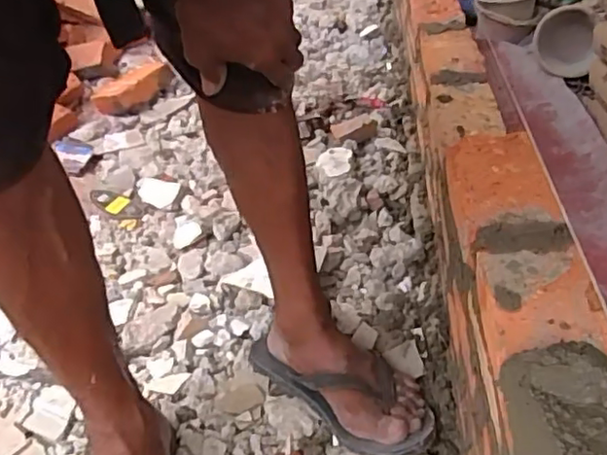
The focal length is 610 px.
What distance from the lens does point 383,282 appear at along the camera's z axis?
912 mm

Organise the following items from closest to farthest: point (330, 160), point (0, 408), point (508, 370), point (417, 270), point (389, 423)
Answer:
1. point (508, 370)
2. point (389, 423)
3. point (0, 408)
4. point (417, 270)
5. point (330, 160)

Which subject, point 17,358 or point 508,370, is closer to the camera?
point 508,370

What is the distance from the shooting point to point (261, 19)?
0.55m

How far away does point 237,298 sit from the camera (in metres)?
0.90

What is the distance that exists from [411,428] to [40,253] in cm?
40.4

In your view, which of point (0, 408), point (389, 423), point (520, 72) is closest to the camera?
point (389, 423)

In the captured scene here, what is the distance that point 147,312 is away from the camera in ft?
2.98

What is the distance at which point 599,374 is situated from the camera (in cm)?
31.2

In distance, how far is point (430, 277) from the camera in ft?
2.93

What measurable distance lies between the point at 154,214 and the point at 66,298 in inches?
20.55

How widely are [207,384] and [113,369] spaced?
0.19 meters

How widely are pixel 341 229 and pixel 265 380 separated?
1.055 ft

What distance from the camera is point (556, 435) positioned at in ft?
0.96

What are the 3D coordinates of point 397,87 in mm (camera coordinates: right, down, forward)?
(211, -314, 1331)

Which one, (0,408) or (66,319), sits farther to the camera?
(0,408)

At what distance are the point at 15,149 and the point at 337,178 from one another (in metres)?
0.62

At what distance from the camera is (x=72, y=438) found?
772 mm

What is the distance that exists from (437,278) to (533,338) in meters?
0.51

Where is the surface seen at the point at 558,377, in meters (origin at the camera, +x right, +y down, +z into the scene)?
(0.142, 0.084, 0.321)

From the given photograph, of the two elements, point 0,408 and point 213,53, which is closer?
point 213,53

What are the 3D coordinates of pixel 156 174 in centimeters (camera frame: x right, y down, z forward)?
(-25.3, -9.6, 115.4)

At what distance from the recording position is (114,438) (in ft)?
2.10
